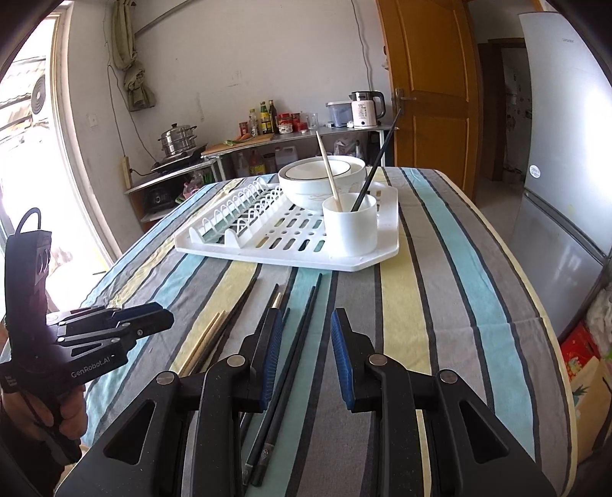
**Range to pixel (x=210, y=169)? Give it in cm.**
It's about 131.7 centimeters away.

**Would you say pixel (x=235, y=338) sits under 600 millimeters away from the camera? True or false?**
True

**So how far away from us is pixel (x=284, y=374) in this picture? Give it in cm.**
Approximately 18.9 centimeters.

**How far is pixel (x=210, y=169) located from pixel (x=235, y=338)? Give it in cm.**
Best guess: 135.9 centimeters.

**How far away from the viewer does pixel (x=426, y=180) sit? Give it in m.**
About 0.500 meters.

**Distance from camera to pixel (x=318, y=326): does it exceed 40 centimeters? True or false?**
False

